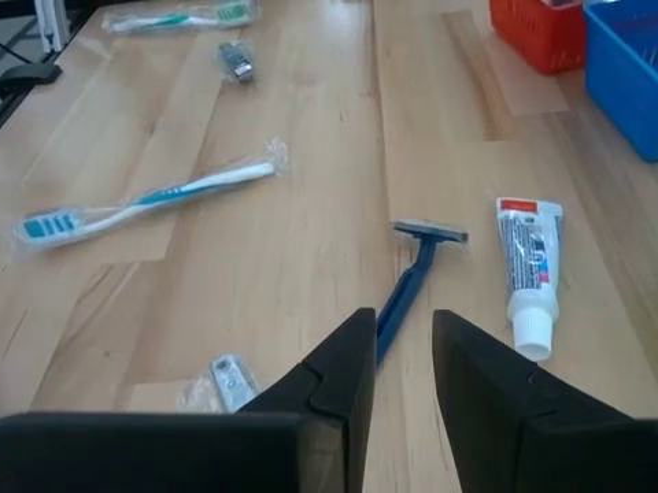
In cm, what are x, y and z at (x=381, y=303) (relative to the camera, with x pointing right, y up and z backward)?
(2.8, -3.0, -23.1)

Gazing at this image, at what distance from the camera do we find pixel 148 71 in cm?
43.8

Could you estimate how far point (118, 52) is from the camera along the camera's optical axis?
474 mm

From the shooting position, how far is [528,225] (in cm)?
23.3

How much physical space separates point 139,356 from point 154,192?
126mm

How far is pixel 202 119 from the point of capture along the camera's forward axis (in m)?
0.370

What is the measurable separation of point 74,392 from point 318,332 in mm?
124

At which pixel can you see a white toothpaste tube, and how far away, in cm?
(528, 267), 20.8 cm

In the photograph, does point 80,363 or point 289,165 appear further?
point 289,165

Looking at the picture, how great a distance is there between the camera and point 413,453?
18.3cm

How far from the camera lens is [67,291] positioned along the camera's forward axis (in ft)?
0.906

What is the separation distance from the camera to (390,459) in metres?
0.183

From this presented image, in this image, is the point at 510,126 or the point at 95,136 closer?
the point at 510,126

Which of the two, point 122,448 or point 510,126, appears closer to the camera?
point 122,448

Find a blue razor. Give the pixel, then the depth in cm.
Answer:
(413, 274), 23.5 cm

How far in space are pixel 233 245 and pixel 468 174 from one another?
0.503 feet

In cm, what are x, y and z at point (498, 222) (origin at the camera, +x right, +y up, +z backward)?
(9.8, 1.4, -25.0)

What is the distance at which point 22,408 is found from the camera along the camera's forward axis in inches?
9.09

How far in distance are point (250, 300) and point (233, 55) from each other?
0.860ft
